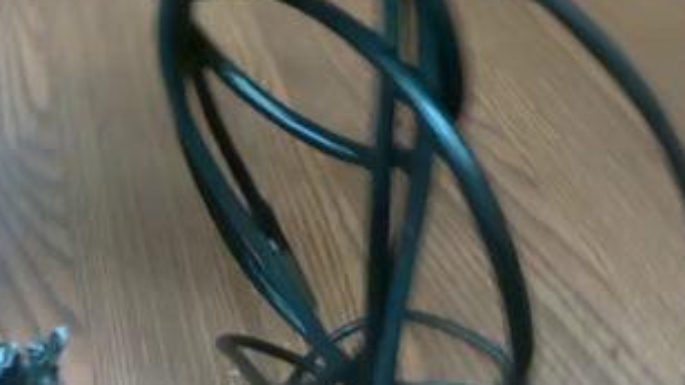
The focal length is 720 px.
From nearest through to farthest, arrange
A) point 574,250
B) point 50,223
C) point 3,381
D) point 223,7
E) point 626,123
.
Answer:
1. point 3,381
2. point 574,250
3. point 50,223
4. point 626,123
5. point 223,7

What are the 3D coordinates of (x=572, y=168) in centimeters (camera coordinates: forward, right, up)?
(46.9, 15.2, 1.6)

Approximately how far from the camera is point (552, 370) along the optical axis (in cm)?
38.6

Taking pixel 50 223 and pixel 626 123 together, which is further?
pixel 626 123

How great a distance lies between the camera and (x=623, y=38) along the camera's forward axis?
1.796 ft

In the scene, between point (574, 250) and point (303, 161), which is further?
point (303, 161)

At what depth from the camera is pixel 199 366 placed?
1.304ft

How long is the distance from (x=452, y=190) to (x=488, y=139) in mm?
52

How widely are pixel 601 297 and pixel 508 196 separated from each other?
3.33 inches

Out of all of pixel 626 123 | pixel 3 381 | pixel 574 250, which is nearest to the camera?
pixel 3 381

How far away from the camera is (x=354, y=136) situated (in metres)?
0.493

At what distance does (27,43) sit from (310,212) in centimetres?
28.4

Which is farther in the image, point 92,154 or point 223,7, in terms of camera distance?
point 223,7

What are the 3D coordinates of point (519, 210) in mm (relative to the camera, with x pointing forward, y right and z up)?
(450, 111, -11)

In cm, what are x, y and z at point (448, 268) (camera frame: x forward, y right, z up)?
(42.7, 6.3, -4.4)

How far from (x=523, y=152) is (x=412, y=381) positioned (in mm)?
177

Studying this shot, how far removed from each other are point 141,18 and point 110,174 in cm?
16.3

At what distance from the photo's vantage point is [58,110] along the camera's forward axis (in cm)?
52.2

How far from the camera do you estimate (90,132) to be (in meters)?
0.507

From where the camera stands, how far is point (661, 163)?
46.9cm

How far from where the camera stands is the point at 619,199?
17.79 inches

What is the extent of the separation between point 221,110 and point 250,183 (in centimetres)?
7.4

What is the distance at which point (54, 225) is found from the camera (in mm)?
459
